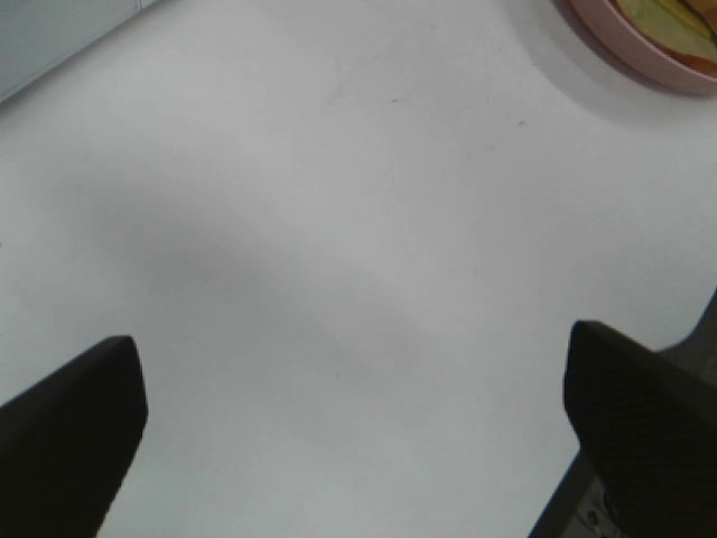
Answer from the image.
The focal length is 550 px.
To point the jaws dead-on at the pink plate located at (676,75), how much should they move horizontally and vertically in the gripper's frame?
It needs 19.8 cm right and 4.8 cm up.
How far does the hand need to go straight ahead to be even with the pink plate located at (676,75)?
Roughly 25.0 cm ahead of the tips.
